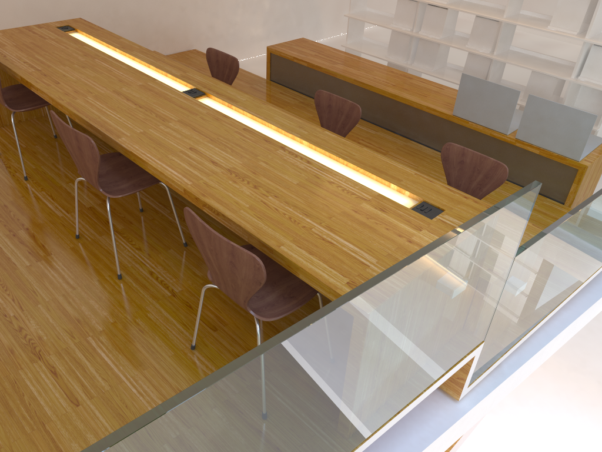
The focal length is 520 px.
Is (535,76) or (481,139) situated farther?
(535,76)

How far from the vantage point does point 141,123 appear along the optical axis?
2328mm

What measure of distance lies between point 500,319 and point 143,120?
1.78 m

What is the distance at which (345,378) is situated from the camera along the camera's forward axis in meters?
1.43

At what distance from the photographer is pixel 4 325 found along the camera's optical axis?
2124mm

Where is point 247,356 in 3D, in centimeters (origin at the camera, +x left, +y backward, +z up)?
(11, -108, -27)

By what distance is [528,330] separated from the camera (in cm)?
265

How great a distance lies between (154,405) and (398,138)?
3213mm

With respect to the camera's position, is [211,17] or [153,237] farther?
[211,17]

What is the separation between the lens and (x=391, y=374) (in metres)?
1.65

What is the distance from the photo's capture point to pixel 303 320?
46.2 inches

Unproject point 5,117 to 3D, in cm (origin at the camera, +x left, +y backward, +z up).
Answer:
(201, -355, 74)

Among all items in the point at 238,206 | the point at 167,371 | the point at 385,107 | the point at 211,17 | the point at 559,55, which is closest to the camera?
the point at 238,206

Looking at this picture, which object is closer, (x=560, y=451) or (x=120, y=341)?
(x=120, y=341)

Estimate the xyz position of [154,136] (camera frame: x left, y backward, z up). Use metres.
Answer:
(0.63, -2.23, 0.38)

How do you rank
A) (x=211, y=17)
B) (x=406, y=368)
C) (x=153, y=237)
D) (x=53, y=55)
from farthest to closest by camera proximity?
(x=211, y=17) → (x=53, y=55) → (x=153, y=237) → (x=406, y=368)

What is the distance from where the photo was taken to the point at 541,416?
498 centimetres

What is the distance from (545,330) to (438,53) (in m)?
3.32

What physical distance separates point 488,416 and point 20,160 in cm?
451

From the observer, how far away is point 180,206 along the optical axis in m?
2.88

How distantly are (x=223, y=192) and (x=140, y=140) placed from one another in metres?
0.55

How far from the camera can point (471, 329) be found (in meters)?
1.99

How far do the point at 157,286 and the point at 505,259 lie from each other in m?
1.47
